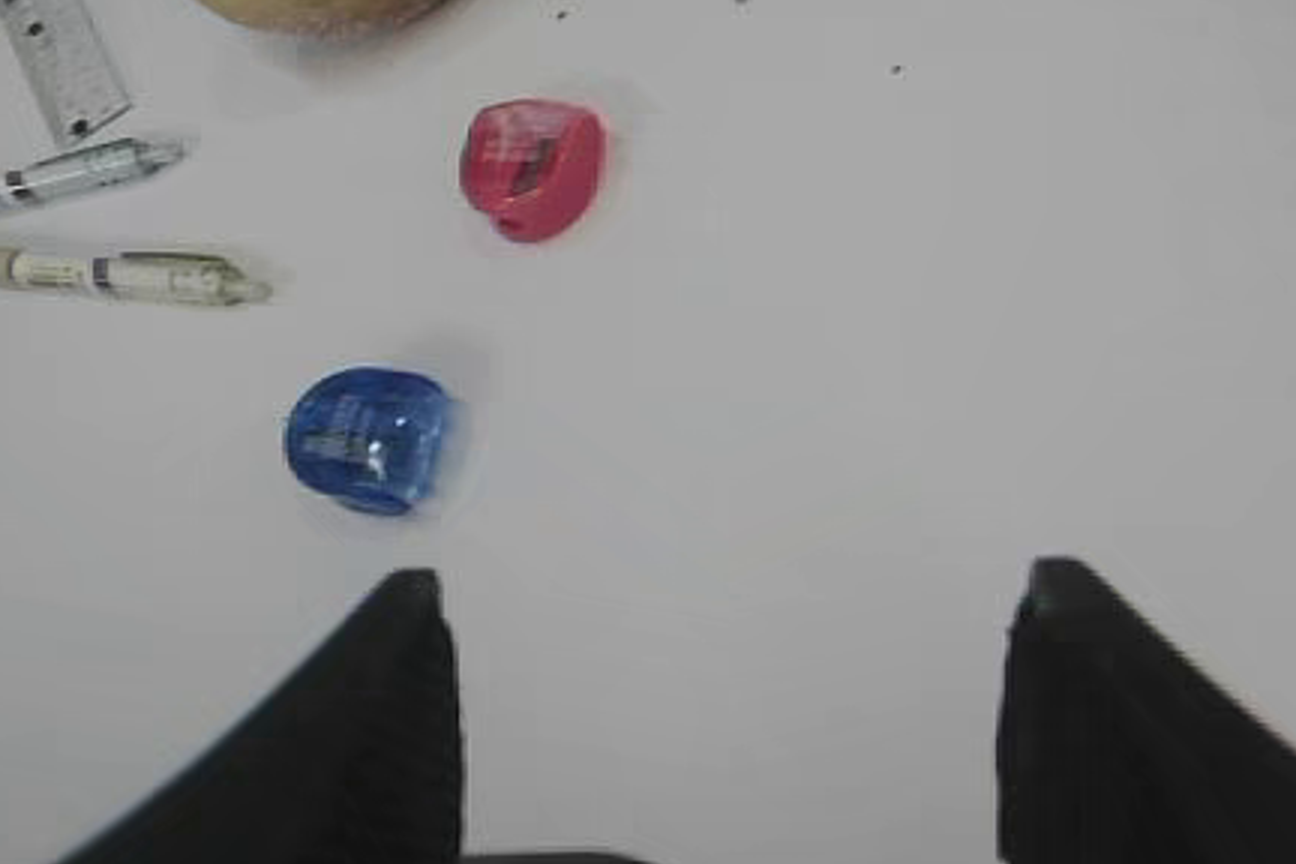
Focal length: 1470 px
1. Please tell me the depth of the red pencil sharpener at column 532, row 157 as seen from the camera. Tell me briefly.
It's about 405 mm away.
2. What's the z-distance of the blue pencil sharpener at column 364, row 430 from the camera? Tell me briefly.
Around 382 mm.
3. how wide the red pencil sharpener at column 532, row 157 is? Tell me briefly.
Looks like 38 mm.
